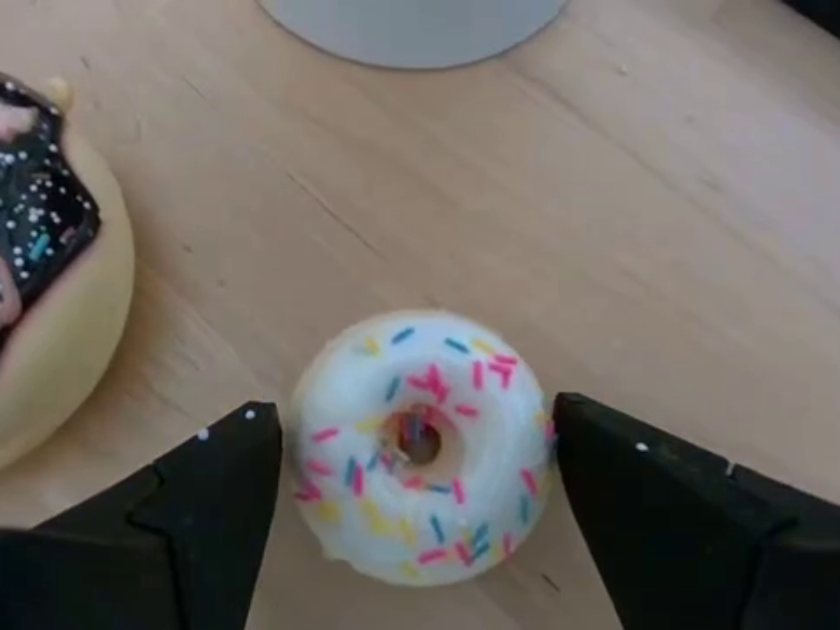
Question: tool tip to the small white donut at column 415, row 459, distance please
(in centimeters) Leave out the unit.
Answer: 1.3

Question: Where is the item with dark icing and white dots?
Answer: It is on the wooden surface, at the left edge of the picture.

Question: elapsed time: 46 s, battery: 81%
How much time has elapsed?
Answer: 46 seconds

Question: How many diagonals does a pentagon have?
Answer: A pentagon has five diagonals.

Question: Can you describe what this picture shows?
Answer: A small white-iced donut with colourful sprinkles sits between two black gripper fingers on a wooden surface, with part of a dark-iced item at the left and part of a rounded grey object at the top.

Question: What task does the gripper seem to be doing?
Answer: Grasping or placing a toy donut

